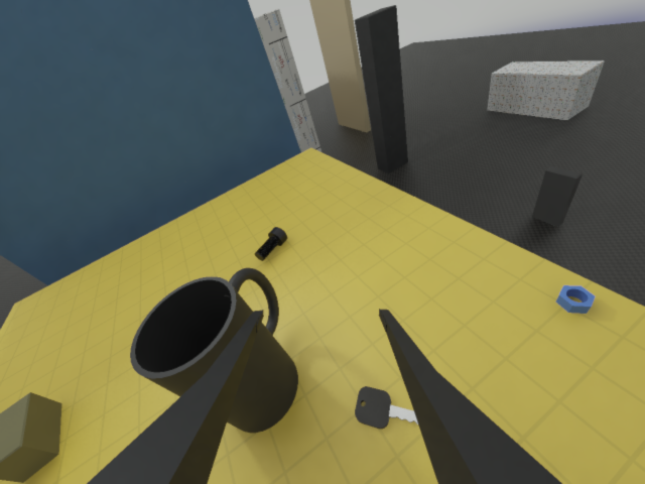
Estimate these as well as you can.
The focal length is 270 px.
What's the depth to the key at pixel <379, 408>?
19.8 cm.
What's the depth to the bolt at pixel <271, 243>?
35.9 cm.
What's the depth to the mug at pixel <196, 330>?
20.8 cm.
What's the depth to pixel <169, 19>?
47.1 cm.
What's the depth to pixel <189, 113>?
55.1 cm.
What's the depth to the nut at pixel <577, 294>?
21.7 cm.
